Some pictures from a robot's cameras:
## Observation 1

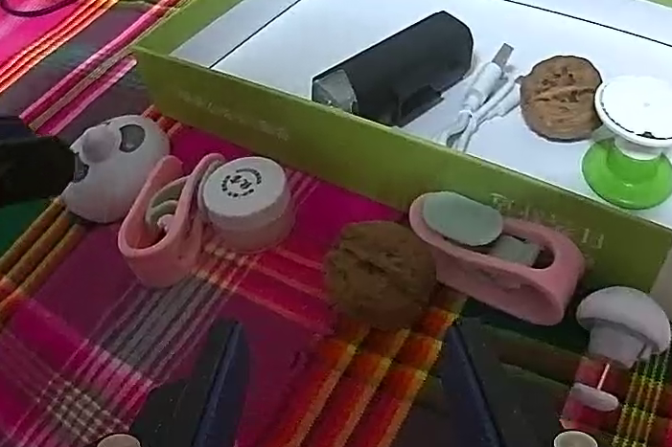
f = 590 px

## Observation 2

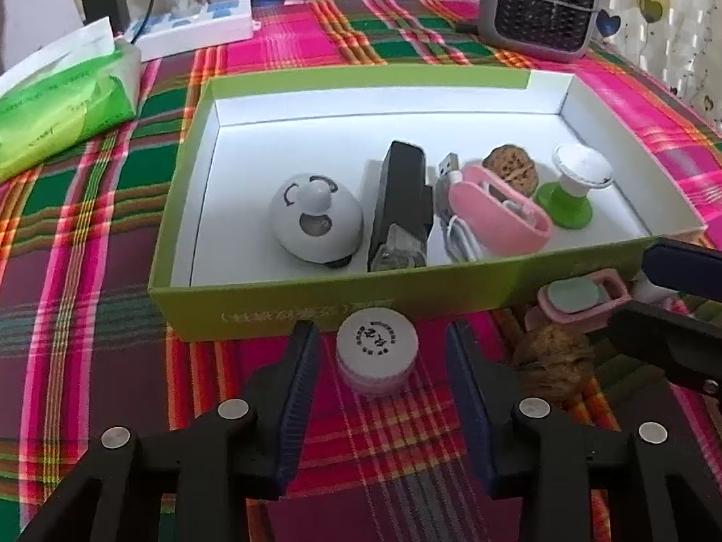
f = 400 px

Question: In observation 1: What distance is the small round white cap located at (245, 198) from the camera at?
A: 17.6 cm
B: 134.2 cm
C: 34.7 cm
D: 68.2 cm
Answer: A

